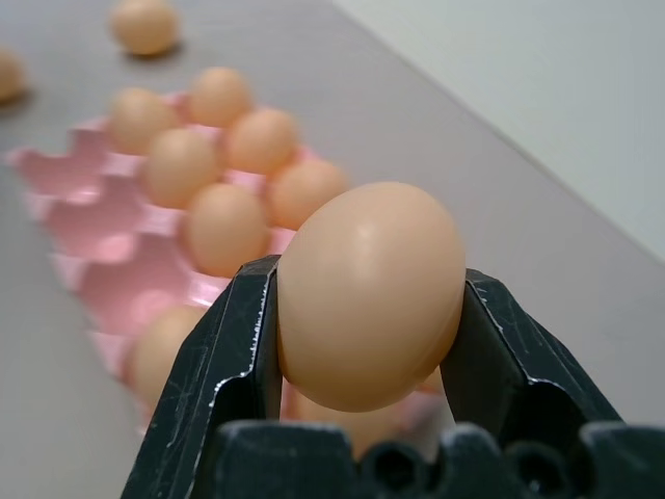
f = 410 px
Query: From this photo, how wide is the egg, in centimetres? Return JSON.
Result: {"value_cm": 3.4}
Query: How far does the egg lie from the point of view of this shot, in centimetres? Return JSON.
Result: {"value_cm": 6.9}
